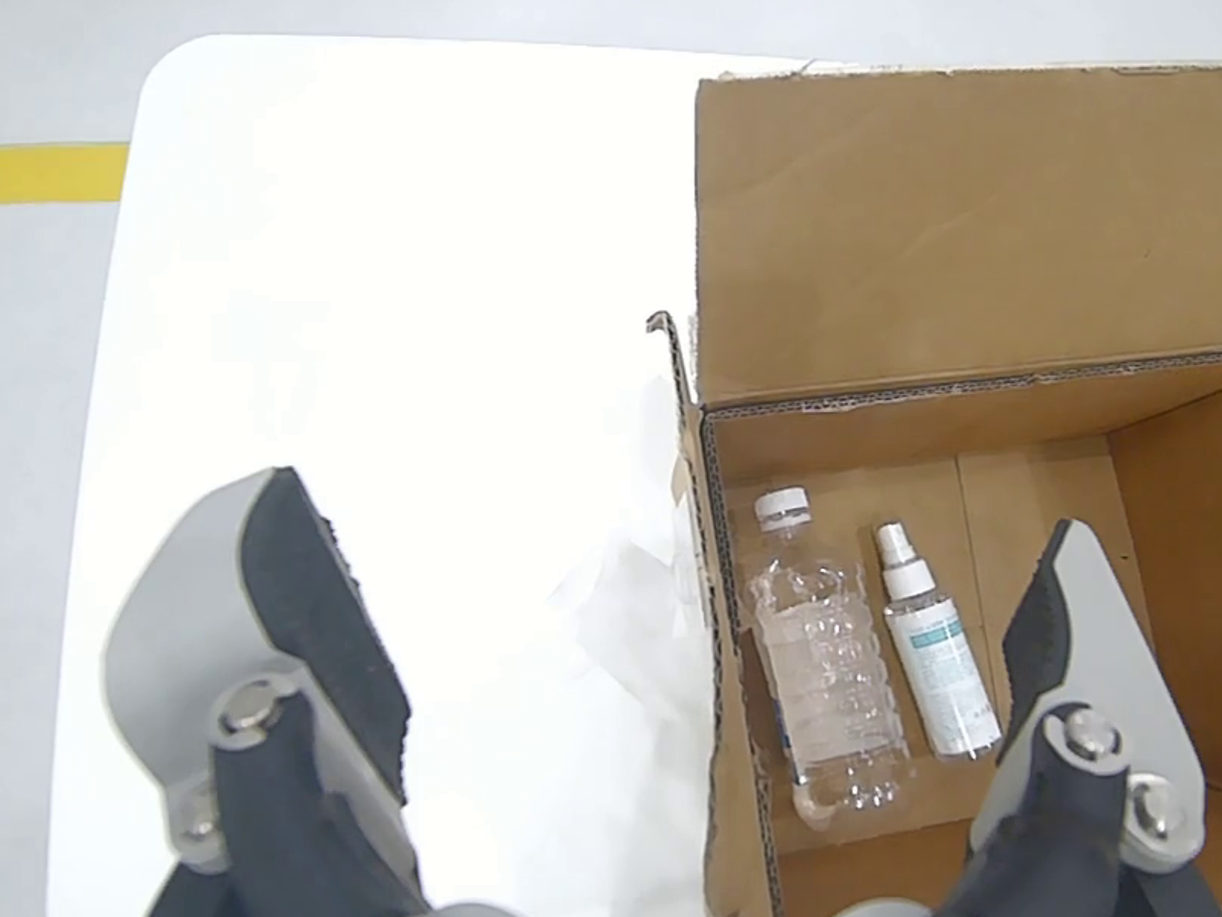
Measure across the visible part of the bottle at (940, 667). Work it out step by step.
Real span ≈ 14.0 cm
Edges: (887, 524), (974, 757)
Span in the image = √((974 − 887)² + (757 − 524)²) = 249 px
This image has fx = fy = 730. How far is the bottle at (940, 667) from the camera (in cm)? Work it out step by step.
Distance = focal length × real span ÷ span in the image = 730 × 14.0 ÷ 249 = 41.0 cm
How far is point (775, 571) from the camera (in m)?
0.404
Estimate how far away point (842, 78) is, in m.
0.206
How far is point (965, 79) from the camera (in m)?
0.213
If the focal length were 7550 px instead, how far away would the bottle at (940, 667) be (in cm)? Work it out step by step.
Distance = focal length × real span ÷ span in the image = 7550 × 14.0 ÷ 249 = 424.5 cm
